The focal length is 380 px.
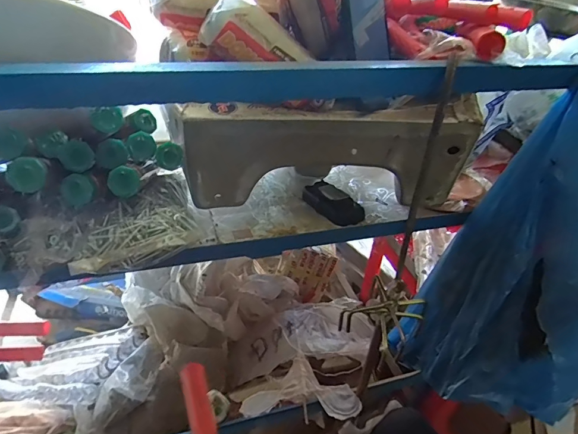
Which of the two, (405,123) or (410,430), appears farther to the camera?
(410,430)

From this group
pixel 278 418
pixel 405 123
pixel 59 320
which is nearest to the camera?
pixel 405 123

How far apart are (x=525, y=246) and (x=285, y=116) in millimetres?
336

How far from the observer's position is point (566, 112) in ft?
1.506

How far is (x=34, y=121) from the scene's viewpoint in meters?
0.394

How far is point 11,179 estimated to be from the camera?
0.321m

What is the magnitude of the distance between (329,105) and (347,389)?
574 mm

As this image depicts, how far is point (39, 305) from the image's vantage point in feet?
4.411

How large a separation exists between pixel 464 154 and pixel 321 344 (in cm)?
58.6

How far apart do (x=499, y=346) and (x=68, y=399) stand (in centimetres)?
98.9

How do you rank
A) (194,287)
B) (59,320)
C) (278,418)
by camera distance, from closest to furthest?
(278,418)
(194,287)
(59,320)

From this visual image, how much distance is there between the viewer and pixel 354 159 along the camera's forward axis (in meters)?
0.460

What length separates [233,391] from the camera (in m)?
0.941

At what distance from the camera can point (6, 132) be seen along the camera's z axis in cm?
35.1

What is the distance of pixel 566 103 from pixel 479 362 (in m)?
0.350

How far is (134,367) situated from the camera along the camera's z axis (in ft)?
2.744

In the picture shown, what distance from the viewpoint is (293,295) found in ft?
3.495

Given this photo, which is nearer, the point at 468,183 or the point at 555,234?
the point at 555,234

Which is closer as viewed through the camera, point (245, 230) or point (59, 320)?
point (245, 230)

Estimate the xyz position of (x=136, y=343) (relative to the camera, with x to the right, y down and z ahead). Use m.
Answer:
(-0.372, 0.308, 0.913)

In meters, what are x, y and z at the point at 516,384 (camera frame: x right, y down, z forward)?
(0.300, 0.221, 0.507)

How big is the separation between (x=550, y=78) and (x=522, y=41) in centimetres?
11.9

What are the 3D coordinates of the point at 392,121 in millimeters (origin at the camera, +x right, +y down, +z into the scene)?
(114, -105, 418)
